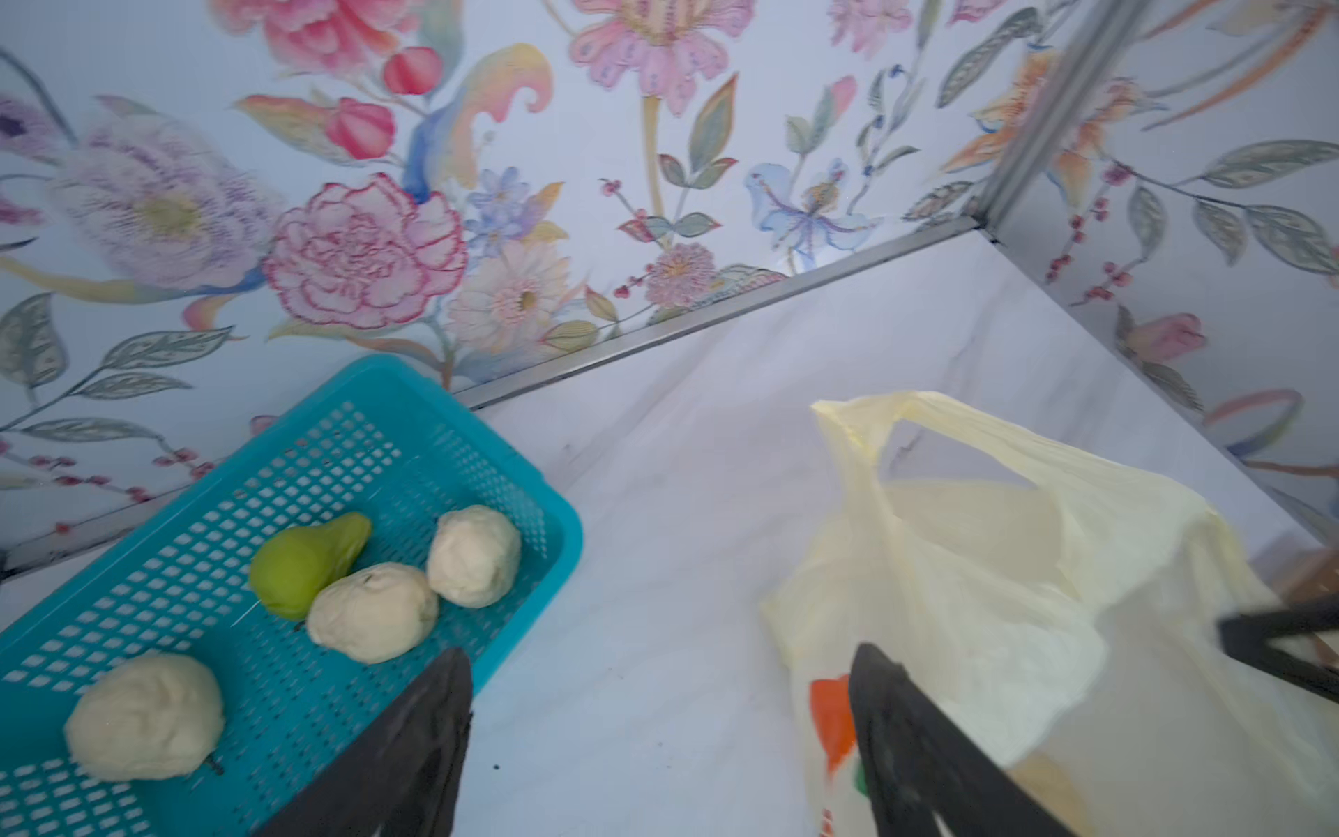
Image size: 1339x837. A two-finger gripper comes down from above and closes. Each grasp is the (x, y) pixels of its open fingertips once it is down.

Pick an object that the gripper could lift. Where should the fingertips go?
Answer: [[354, 681], [397, 552]]

